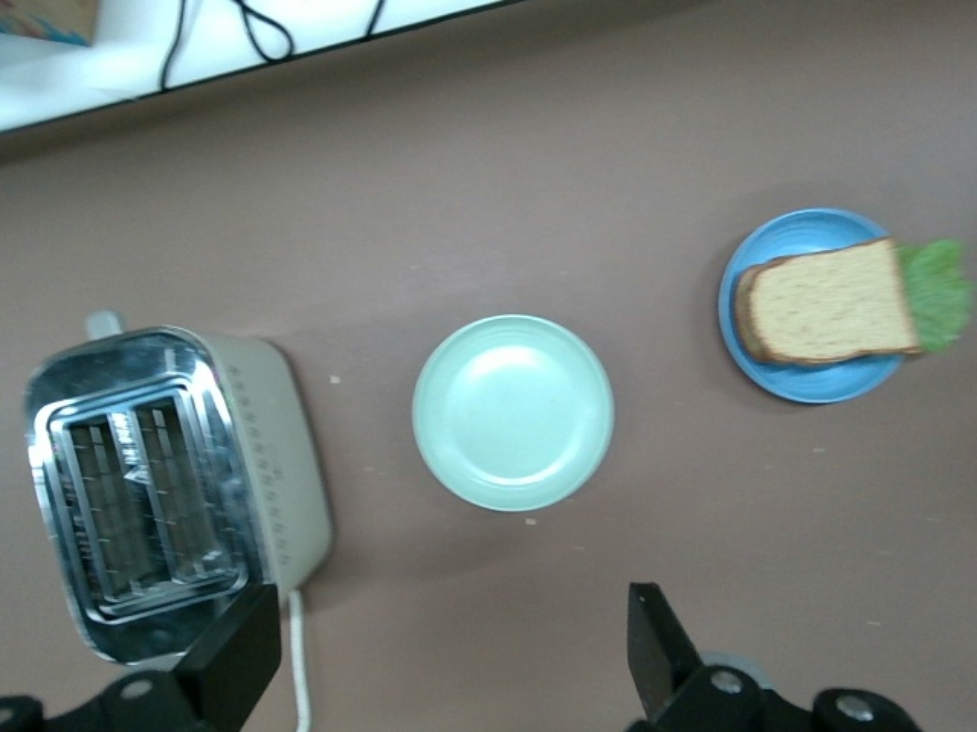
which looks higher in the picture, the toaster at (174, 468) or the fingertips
the toaster at (174, 468)
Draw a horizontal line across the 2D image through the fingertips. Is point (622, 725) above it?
no
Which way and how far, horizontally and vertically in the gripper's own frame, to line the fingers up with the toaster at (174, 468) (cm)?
24.4 cm left; 4.1 cm down
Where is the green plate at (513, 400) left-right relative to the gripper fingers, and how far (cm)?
3.0 cm right
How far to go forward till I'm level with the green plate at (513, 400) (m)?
0.448 m
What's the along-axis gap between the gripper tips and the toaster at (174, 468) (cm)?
30.1 cm
